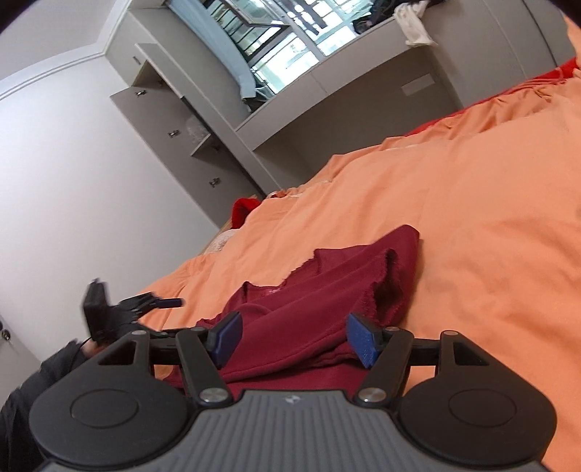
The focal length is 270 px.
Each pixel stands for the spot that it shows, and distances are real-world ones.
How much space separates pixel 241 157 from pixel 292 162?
557 millimetres

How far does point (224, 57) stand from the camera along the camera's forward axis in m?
1.723

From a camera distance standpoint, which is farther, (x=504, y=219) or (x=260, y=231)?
(x=260, y=231)

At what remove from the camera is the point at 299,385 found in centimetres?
21.1

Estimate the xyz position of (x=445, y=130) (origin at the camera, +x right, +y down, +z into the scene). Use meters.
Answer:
(0.500, -0.391, 0.721)

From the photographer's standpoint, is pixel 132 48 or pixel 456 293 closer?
pixel 456 293

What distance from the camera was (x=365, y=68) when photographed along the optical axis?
120.9 centimetres

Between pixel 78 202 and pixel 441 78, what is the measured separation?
8.283 ft

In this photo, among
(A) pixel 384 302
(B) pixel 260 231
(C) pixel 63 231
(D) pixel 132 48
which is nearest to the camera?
(A) pixel 384 302

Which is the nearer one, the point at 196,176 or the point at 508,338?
the point at 508,338

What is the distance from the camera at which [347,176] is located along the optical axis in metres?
0.549

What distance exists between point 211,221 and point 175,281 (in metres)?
1.264

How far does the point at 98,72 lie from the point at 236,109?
139.8 centimetres

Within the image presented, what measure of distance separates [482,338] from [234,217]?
128.3 cm

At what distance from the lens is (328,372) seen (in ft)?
0.676

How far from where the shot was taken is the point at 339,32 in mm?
1884

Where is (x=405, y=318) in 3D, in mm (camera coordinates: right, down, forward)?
(94, 58, 207)

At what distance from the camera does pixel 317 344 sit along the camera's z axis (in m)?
0.227

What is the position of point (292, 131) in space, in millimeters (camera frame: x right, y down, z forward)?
(-9, -1016, 2163)

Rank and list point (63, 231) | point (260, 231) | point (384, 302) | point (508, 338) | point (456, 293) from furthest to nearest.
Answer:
point (63, 231)
point (260, 231)
point (384, 302)
point (456, 293)
point (508, 338)

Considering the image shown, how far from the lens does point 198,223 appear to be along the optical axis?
201.3 centimetres

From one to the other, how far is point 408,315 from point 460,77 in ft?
4.996

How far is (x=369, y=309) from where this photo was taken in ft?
0.687
